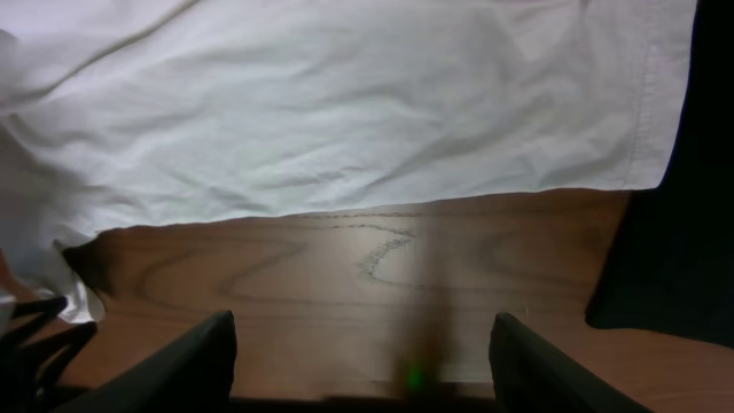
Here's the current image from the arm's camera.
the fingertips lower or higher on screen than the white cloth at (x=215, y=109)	lower
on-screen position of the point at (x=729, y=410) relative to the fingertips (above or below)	below
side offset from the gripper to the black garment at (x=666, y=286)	right 22.0 centimetres
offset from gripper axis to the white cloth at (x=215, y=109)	left 10.9 centimetres and up 2.2 centimetres
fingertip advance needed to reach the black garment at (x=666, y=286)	14.9 centimetres
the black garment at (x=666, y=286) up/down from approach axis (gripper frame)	down 9.4 centimetres
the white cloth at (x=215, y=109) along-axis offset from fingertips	20.0 centimetres
